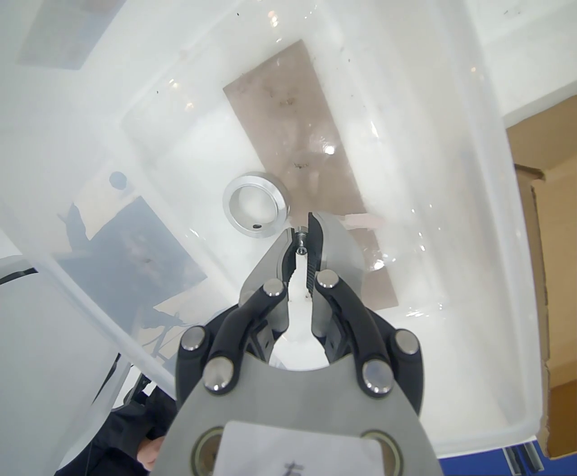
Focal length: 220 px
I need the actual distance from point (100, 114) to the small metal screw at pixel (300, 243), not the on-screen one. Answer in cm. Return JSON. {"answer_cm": 19.0}
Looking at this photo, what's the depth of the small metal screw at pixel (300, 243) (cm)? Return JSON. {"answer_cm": 12.3}
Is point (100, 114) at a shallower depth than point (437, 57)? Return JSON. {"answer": false}
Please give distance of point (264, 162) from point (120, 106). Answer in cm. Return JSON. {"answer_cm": 12.1}
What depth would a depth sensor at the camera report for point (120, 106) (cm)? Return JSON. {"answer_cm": 15.4}
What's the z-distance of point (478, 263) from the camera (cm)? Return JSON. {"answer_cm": 16.9}
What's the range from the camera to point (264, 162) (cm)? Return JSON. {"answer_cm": 16.0}
